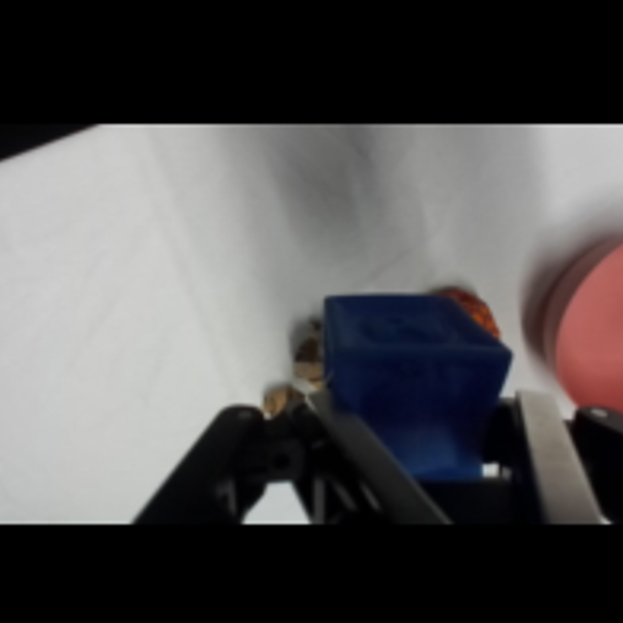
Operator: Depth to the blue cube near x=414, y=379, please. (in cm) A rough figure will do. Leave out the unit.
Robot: 11
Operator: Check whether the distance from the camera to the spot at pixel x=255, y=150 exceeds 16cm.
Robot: yes
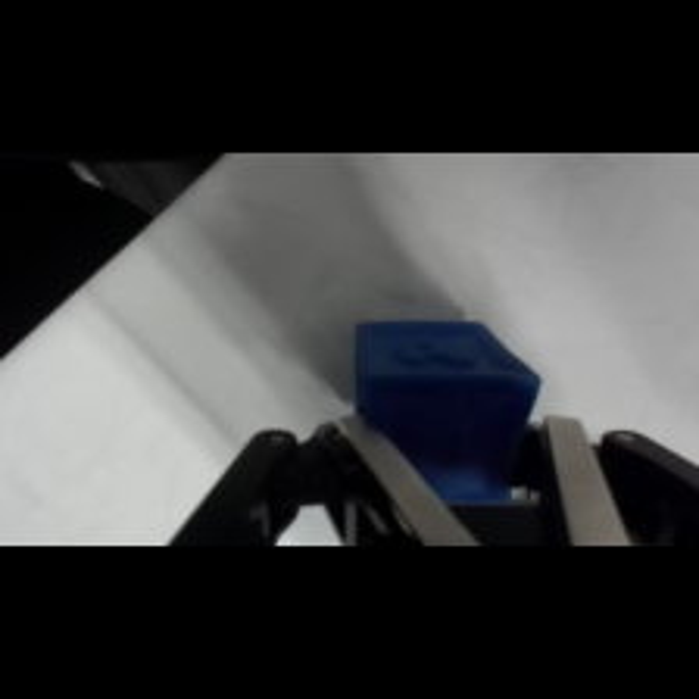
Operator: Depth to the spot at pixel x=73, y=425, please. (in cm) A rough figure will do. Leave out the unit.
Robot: 20
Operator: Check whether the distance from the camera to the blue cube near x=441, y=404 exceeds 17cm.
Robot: no
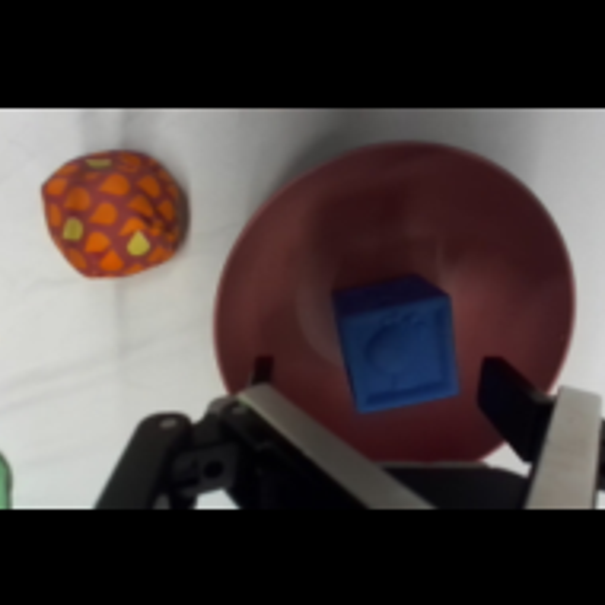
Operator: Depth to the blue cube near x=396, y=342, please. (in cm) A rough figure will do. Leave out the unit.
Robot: 20
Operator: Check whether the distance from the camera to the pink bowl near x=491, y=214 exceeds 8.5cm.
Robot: yes
